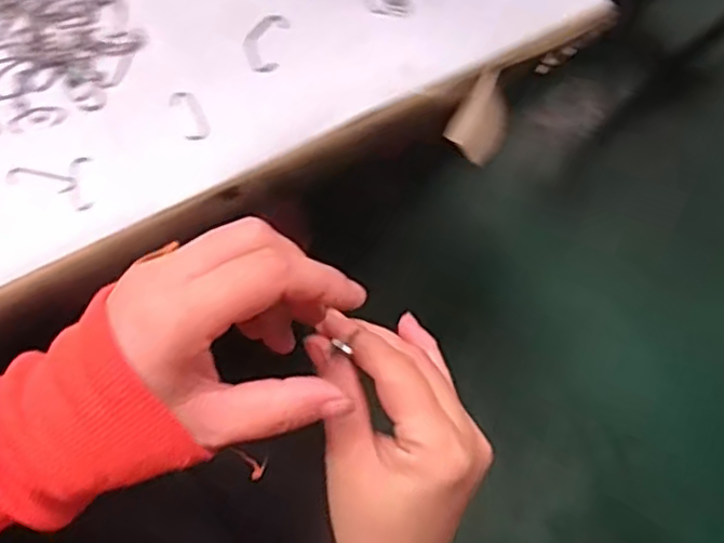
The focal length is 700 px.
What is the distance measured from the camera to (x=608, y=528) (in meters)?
1.19

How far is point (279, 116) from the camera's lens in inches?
16.83

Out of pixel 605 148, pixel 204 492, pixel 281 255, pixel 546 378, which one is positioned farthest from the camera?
pixel 605 148

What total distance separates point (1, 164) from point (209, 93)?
0.13 metres

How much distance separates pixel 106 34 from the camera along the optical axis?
0.42 meters

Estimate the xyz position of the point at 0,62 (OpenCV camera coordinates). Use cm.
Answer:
(-22.9, -13.2, 41.1)

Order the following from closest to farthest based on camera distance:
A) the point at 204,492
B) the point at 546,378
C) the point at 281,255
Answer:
the point at 281,255 < the point at 204,492 < the point at 546,378

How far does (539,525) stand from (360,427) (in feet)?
3.06

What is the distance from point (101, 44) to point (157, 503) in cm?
27.5

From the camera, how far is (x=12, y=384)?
25.3cm

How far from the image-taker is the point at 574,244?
1.26 meters

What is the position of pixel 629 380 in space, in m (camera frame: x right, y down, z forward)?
(0.437, 0.173, 1.247)

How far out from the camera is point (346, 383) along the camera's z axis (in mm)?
314

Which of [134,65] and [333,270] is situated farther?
[134,65]

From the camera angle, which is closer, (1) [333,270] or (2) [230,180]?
(1) [333,270]

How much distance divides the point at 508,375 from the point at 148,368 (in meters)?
1.05

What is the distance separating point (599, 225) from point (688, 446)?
0.38 metres

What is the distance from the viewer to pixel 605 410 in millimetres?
1237

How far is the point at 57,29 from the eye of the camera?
16.44 inches

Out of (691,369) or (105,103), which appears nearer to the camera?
(105,103)

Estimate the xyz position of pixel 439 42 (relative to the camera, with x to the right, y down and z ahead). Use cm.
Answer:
(4.9, -14.8, 44.5)

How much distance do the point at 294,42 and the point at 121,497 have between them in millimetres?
285

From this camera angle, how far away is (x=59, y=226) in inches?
15.63
